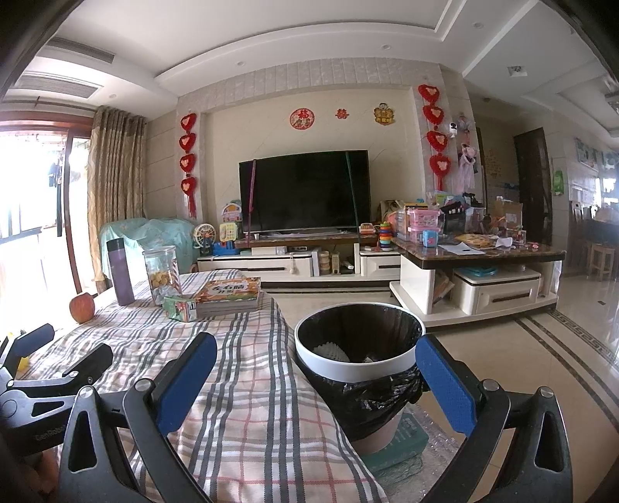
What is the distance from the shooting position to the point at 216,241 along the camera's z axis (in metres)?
2.301

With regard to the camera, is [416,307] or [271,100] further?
[271,100]

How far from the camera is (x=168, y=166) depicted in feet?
7.720

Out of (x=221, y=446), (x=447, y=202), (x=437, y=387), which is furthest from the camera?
(x=447, y=202)

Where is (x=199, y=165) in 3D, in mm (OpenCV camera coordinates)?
(-1253, -1097, 2223)

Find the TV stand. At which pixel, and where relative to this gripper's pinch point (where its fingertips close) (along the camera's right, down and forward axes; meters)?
(294, 263), offset (-0.168, -0.050, 1.913)

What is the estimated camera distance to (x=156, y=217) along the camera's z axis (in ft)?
8.194

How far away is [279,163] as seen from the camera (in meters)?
2.024

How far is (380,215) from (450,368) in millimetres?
2234

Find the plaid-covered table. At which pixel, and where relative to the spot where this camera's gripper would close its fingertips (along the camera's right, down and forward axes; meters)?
[232, 348], offset (-0.129, 0.095, 0.215)

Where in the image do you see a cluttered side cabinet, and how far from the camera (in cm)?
[476,263], 102.6 cm

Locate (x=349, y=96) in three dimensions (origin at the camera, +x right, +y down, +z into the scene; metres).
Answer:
(0.367, -1.732, 1.971)

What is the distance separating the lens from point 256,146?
7.271ft

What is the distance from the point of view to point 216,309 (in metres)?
0.492

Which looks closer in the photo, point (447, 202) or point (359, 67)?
point (447, 202)

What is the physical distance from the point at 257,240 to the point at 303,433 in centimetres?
202.4

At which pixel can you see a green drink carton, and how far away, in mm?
[180, 308], 448 mm

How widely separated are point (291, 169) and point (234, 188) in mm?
721

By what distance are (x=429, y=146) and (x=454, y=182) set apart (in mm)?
421

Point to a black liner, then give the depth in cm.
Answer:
(358, 348), 44.1 cm

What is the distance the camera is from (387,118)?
1.978 meters

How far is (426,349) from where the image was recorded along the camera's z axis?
0.314 feet
